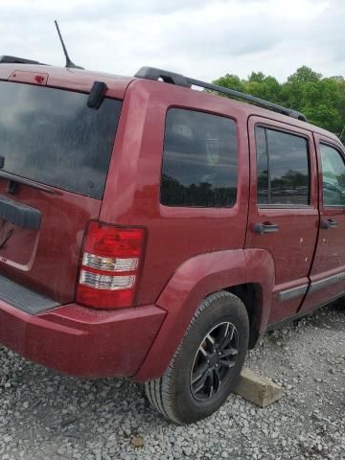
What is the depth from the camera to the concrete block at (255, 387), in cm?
295.3
